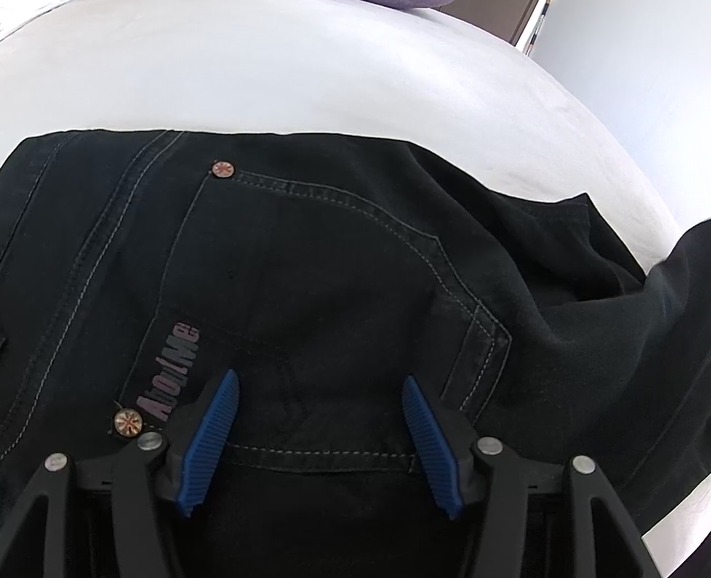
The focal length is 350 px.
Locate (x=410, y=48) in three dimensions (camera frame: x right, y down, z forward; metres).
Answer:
(0.095, -0.365, 0.434)

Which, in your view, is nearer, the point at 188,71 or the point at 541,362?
the point at 541,362

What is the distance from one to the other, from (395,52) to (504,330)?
1.388ft

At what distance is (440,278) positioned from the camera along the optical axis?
156 millimetres

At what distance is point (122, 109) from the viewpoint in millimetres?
193

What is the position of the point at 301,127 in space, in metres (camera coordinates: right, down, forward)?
(-0.036, -0.115, 0.225)

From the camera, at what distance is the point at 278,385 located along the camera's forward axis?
12.6 cm

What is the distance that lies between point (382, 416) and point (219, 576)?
0.283ft

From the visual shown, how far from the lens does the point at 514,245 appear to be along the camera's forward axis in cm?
19.3

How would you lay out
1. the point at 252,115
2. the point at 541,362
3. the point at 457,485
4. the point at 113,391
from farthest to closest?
the point at 252,115 → the point at 541,362 → the point at 113,391 → the point at 457,485

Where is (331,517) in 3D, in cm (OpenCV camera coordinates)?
(-0.7, 8.3, 10.7)

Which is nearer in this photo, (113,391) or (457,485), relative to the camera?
(457,485)

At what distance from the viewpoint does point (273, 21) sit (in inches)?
14.66

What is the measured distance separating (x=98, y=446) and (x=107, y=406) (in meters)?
0.02

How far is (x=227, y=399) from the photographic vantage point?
109mm

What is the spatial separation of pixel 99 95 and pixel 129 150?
14.1 cm

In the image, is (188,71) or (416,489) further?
(188,71)

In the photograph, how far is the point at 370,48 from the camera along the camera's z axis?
38.2cm

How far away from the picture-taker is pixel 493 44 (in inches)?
31.56

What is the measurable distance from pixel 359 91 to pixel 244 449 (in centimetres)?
30.0

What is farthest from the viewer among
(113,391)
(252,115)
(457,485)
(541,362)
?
(252,115)

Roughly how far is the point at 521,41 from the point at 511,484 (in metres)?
3.05

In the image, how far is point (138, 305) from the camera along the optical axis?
11.7 centimetres
